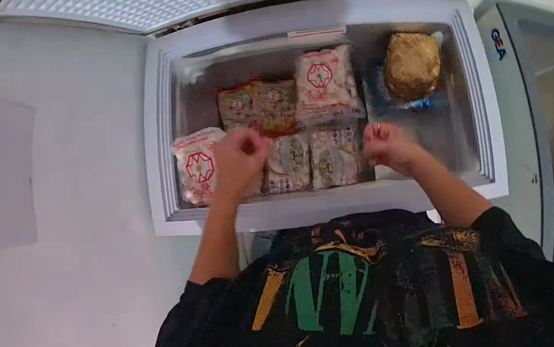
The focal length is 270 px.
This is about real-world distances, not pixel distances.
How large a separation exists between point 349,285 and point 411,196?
14.52 inches

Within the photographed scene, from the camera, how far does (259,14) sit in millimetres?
612

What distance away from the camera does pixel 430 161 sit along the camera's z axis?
0.345 meters

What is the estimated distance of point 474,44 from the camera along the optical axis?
481 mm

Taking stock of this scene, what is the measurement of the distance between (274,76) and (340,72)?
0.289 m

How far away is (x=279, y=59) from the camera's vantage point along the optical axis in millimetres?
893

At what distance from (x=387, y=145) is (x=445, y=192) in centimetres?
11.3

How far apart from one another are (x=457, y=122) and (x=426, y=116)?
1.014 ft

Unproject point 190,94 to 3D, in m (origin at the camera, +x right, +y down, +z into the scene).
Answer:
(-0.360, -0.319, 1.047)

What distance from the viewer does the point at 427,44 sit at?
1.882ft

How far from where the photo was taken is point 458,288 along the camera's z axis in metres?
0.167

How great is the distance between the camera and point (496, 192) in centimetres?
48.7

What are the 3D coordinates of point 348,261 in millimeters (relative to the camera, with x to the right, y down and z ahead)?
(62, 79, 229)

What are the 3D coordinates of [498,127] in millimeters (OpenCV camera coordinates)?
(508, -109, 471)

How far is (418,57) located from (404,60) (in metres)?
0.039

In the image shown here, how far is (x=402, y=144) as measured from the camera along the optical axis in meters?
0.372

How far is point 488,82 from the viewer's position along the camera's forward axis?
47.2 centimetres
